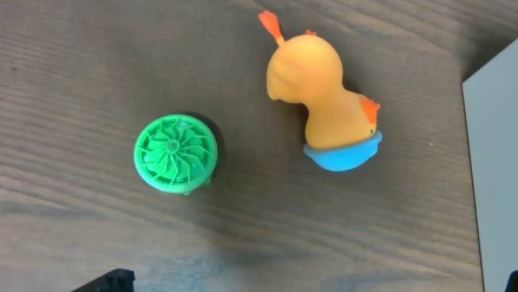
With the gripper camera view in mind, would the green round toy @ 176,143 be wider than 0.033 m?

yes

Is the green round toy @ 176,143 down or up from the orange duck toy @ 305,70, going by the image?

down

The green round toy @ 176,143 is the target. Which way does the orange duck toy @ 305,70 have to move in the image to reach it, right or left?

left

